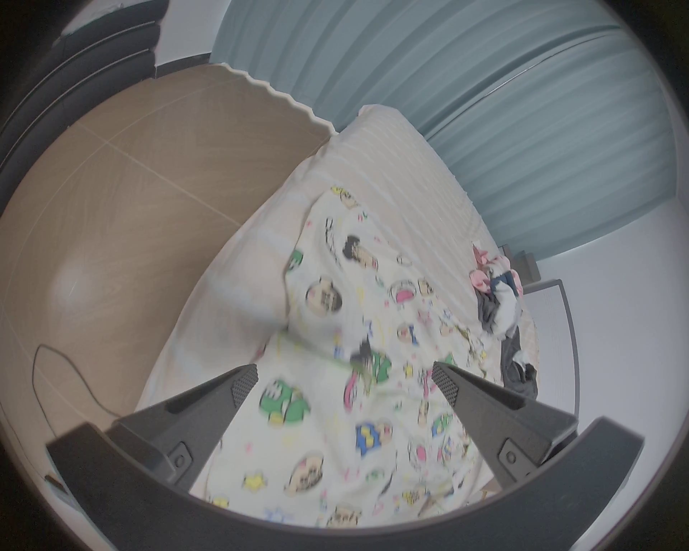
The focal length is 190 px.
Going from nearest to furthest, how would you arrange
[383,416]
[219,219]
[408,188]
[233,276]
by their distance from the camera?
[233,276]
[383,416]
[408,188]
[219,219]

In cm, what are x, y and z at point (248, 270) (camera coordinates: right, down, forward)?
(-9.7, -0.5, 17.8)

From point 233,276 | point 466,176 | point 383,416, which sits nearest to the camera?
point 233,276

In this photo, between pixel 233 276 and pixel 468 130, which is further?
pixel 468 130

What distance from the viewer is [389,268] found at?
0.927 feet

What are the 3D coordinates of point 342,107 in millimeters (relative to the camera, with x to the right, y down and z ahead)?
(-6, -1095, 951)

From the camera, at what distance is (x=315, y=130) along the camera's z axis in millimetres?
999

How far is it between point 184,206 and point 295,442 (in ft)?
2.341

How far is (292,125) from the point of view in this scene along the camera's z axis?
2.924 ft

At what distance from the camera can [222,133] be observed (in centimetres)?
62.2

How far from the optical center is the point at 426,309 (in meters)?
0.303

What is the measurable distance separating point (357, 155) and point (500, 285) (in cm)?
56.3

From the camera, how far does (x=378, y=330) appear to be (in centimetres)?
23.0

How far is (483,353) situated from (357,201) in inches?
18.12

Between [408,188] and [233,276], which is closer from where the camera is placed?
[233,276]

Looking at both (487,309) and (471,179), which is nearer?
(487,309)

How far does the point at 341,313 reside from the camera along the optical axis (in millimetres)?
205

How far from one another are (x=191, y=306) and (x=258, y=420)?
131 mm

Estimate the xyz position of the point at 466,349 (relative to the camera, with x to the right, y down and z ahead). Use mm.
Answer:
(265, 159, 339)

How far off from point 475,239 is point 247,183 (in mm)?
979

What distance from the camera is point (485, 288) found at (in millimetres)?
508

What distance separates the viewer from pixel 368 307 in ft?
0.757

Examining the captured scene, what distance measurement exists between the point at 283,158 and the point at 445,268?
33.54 inches
